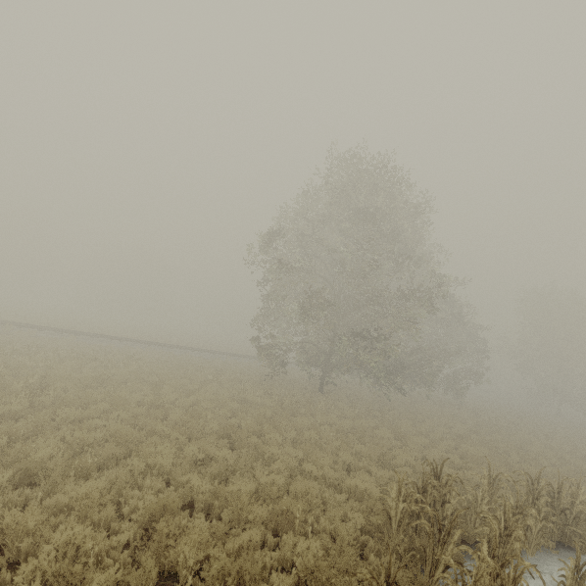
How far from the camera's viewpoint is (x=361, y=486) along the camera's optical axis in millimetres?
8839

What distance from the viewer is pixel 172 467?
328 inches

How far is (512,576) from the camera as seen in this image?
498 cm

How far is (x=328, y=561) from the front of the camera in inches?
225

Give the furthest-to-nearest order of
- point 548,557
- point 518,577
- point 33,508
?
point 548,557 → point 33,508 → point 518,577

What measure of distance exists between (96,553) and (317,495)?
16.1 feet

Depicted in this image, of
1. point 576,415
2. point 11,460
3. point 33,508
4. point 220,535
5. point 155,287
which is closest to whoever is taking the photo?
point 33,508

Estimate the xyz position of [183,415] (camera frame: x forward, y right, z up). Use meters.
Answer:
(12.74, -4.38, -4.90)

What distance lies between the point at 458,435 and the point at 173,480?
1605cm

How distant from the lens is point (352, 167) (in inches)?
803

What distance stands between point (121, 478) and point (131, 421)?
4.26 meters

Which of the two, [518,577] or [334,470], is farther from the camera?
[334,470]

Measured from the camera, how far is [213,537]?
19.9 feet

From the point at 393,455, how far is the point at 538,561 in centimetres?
510

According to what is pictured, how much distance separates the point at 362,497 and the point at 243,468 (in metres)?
3.44

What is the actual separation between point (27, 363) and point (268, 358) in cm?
1355

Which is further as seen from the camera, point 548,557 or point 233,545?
point 548,557

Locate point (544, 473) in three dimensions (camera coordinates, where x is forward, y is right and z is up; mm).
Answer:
(14163, 11497, -8249)

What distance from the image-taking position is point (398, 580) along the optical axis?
568 centimetres

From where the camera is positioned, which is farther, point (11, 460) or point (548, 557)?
point (548, 557)
